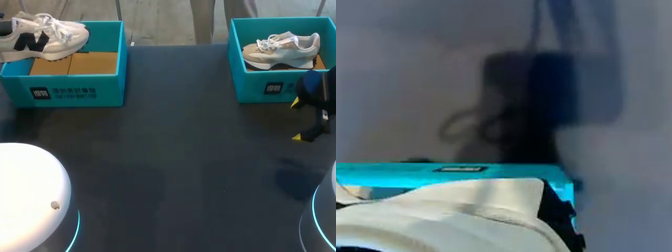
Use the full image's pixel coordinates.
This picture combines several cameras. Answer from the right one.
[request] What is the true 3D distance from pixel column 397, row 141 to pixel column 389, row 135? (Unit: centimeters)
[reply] 1.7 centimeters
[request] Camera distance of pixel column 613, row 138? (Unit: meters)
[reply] 0.339 meters
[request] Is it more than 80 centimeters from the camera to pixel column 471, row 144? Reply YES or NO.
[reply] NO
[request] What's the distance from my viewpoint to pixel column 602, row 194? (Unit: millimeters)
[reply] 336 millimeters
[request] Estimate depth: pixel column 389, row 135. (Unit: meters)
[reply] 0.382 meters
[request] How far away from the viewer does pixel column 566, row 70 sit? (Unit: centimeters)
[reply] 35.4 centimeters
